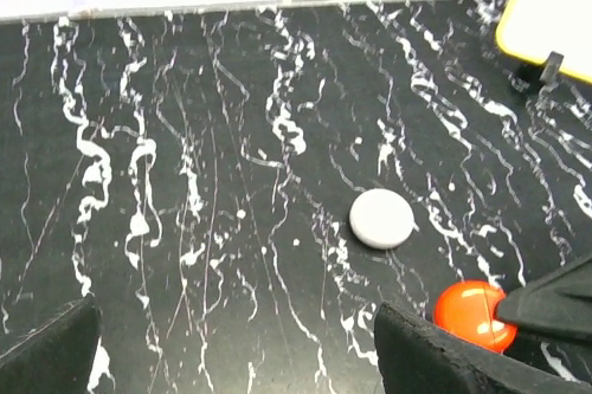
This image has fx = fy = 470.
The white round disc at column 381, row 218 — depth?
14.1 in

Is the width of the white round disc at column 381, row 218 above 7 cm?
no

